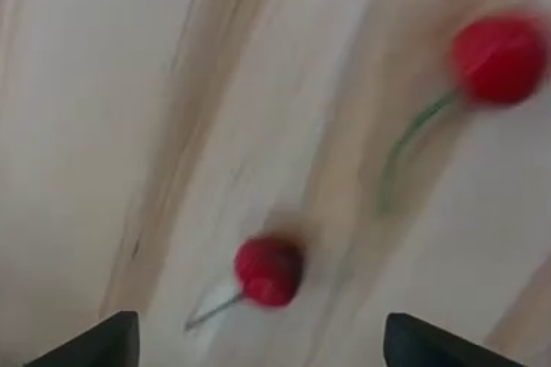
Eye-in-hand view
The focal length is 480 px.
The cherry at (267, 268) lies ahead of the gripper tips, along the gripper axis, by 1.6 in.
